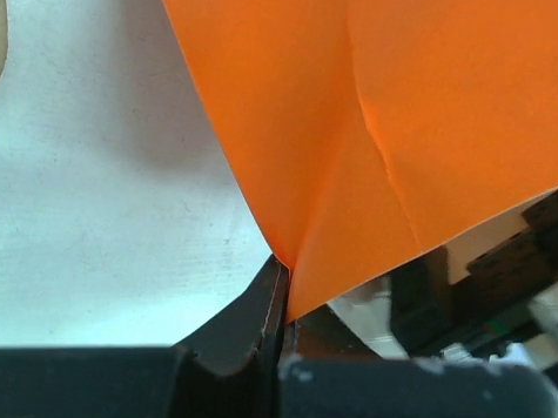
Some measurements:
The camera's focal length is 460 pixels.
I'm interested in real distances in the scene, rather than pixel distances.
<question>How much is the distance from the spot at (44, 272) to the spot at (536, 44)? Tell me briefly.</question>
<answer>About 25.4 cm, straight-line.</answer>
<question>how far away is the spot at (536, 44) from the camera in this shot
Tell me briefly.</question>
<answer>About 9.9 cm.</answer>
<question>6 cm — is the spot at (331, 47) closer than that to the camera?</question>
<answer>no</answer>
